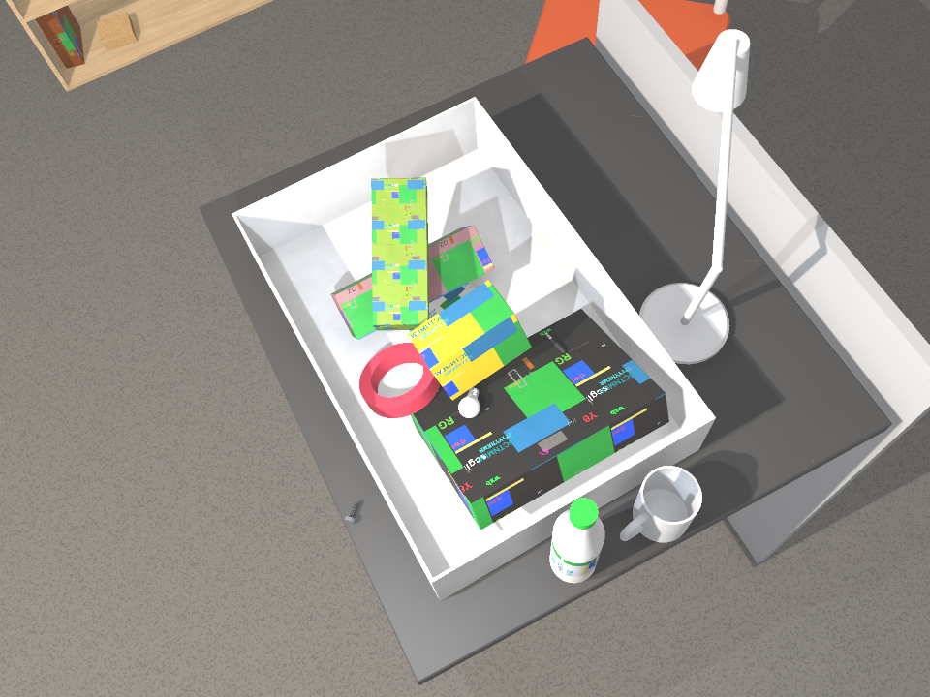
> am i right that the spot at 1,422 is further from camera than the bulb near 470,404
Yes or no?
yes
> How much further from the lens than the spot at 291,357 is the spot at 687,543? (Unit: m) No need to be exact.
0.7 m
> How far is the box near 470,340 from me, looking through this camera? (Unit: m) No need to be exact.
1.1 m
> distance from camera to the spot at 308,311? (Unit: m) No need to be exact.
1.3 m
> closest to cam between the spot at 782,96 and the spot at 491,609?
the spot at 491,609
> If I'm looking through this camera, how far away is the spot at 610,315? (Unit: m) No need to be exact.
1.3 m
